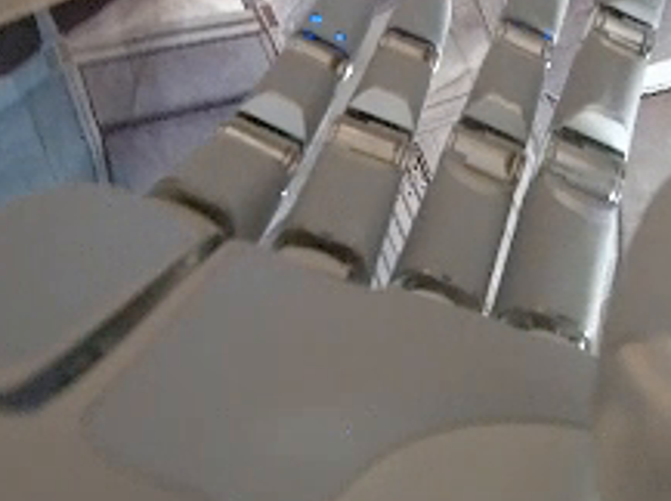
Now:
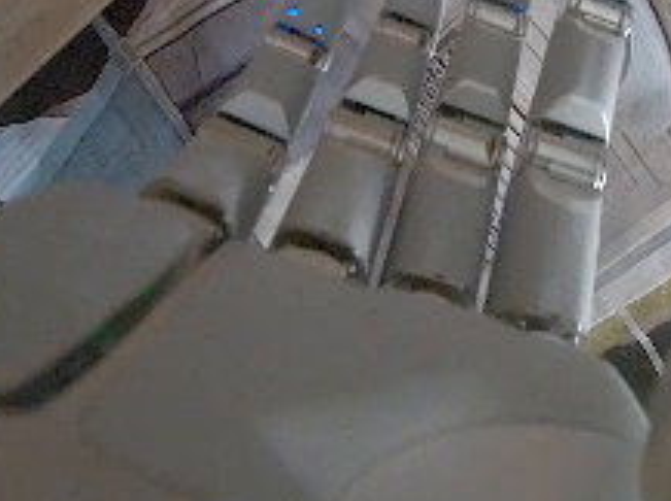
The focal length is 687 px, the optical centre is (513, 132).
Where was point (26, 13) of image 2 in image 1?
out of view
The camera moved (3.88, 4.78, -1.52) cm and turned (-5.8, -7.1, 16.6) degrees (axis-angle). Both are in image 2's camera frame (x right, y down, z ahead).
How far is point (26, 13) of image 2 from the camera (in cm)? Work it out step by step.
Same point in image 1: out of view, so can't triangulate
Estimated depth ≈ 50.7 cm
